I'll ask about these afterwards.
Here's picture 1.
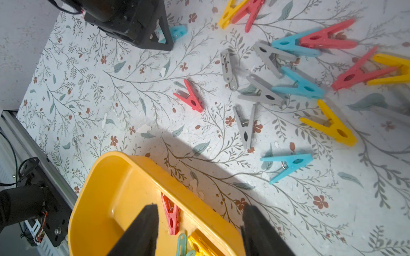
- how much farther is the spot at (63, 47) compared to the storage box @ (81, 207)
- roughly 6.0 in
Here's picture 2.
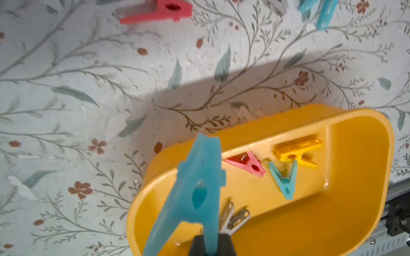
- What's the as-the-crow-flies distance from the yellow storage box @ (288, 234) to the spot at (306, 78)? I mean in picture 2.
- roughly 6.8 in
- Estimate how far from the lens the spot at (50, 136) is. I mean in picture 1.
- roughly 15.8 in
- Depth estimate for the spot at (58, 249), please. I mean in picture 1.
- roughly 13.9 in
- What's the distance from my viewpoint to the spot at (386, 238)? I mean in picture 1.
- roughly 7.4 in
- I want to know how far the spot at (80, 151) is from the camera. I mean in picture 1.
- roughly 14.2 in
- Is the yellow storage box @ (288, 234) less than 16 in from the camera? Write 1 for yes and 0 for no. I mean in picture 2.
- 1
